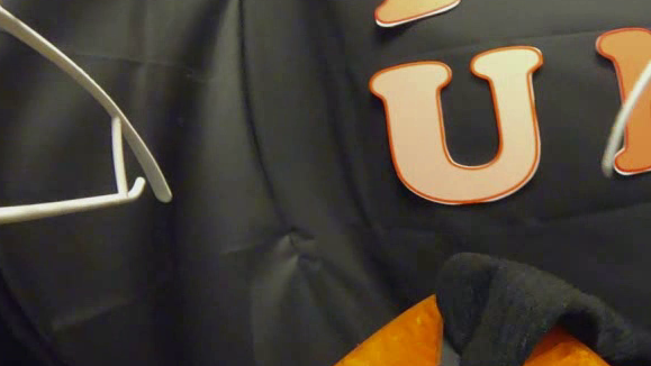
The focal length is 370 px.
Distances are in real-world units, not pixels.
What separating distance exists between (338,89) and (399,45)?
0.170m

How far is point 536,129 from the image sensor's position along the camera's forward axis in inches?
22.00

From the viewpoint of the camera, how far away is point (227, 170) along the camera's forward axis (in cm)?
73.2

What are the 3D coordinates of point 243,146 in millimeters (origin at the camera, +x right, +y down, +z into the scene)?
(-182, -81, 773)

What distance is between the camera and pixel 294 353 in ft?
2.270

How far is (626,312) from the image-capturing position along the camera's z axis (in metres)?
0.491

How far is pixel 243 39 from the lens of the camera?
2.603 ft

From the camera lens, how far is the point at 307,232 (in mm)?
793

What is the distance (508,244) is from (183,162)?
63.5cm

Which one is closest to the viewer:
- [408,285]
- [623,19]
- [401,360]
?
[401,360]

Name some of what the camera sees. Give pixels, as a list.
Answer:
- bare white hanger (55, 95)

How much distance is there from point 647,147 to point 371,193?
1.845 feet

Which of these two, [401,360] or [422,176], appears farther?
[422,176]

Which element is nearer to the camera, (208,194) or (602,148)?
(602,148)

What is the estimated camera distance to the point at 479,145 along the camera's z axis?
0.629 meters

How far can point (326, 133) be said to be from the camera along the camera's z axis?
776 mm

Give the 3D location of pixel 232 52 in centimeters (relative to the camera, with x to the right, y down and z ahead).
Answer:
(-23.9, -32.0, 77.5)

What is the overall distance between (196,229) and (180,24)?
1.457ft
